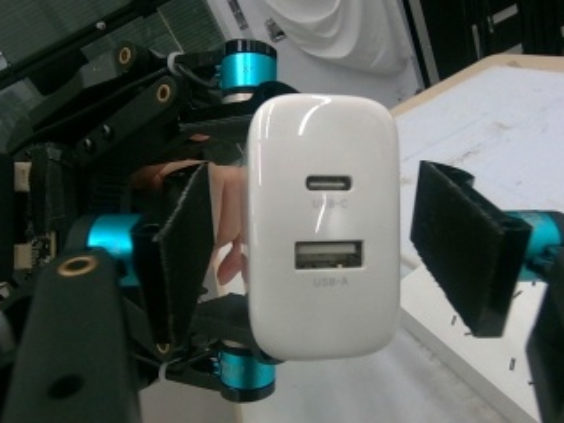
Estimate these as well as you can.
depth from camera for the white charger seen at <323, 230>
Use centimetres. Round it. 7 centimetres
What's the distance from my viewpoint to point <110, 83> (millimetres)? 119 millimetres
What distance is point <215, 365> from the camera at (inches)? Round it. 4 inches
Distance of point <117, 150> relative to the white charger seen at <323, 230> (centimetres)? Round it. 8 centimetres
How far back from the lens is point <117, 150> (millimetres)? 122 millimetres
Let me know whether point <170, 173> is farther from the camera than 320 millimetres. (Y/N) N
